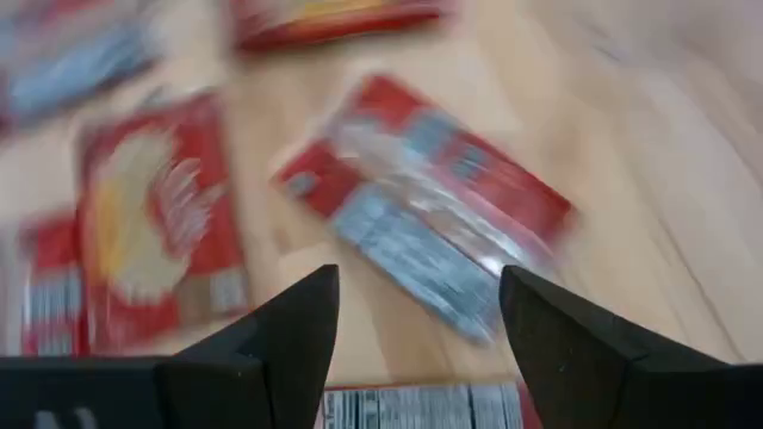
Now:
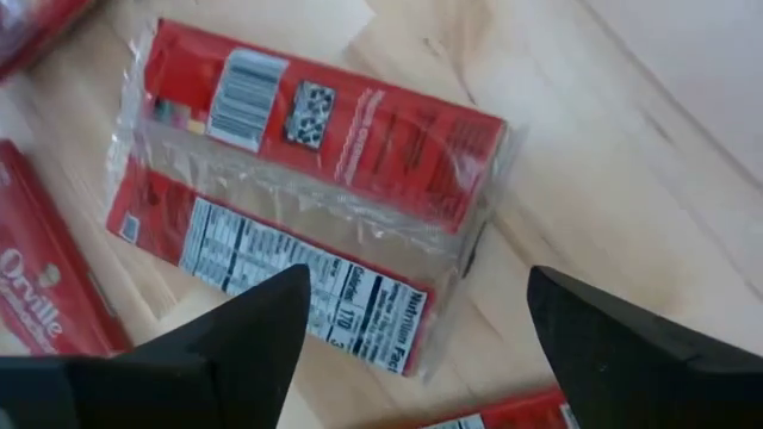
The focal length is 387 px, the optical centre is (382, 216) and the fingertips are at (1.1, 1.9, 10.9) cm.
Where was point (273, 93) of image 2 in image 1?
[449, 140]
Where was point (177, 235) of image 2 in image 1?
[333, 201]
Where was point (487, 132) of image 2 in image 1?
[562, 207]
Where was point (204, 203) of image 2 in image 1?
[368, 187]
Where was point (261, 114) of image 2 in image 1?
[436, 148]
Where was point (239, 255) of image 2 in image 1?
[378, 228]
